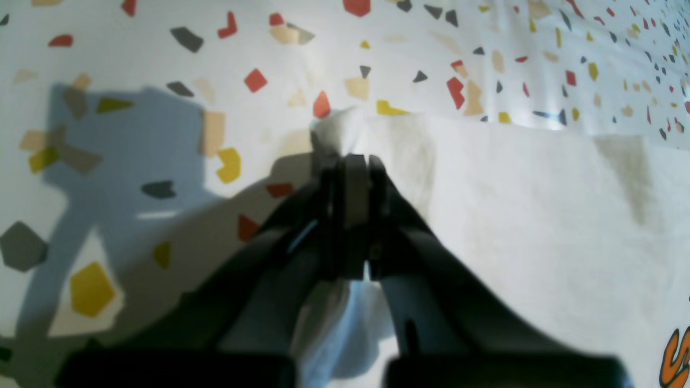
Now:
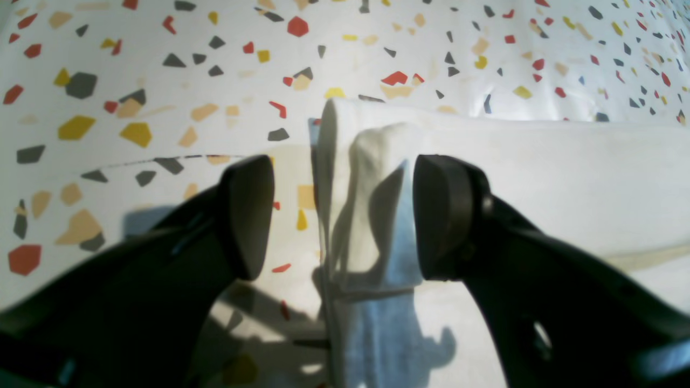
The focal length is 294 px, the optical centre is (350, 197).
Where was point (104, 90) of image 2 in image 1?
out of view
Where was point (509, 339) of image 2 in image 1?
on the gripper
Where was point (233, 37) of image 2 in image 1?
out of view
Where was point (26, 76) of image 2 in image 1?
out of view
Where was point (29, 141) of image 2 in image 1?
out of view
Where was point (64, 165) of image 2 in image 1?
out of view
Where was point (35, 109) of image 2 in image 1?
out of view
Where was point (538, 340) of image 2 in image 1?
on the gripper
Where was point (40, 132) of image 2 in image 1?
out of view
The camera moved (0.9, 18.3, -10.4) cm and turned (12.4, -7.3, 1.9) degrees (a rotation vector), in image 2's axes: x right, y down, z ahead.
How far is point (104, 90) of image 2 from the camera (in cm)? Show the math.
In image 1: out of view, so can't triangulate
Depth ~ 13.7 cm
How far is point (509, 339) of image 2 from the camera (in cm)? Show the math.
In image 1: it moves with the camera, so can't triangulate
Depth ~ 7.0 cm
